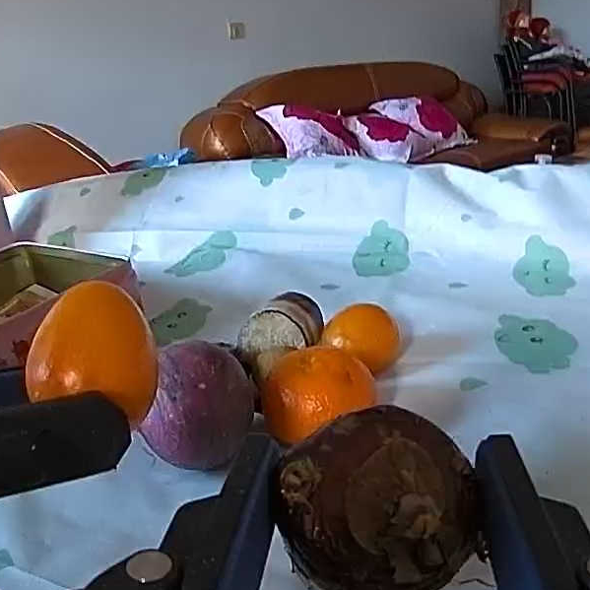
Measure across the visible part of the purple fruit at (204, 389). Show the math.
True span ≈ 4.9 cm
Edge pixels: (184, 468), (216, 345)
Span in the image = √((216 − 184)² + (468 − 345)²) = 127 px
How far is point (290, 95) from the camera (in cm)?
290.6
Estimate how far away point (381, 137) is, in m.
2.79
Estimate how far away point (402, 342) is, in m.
0.33
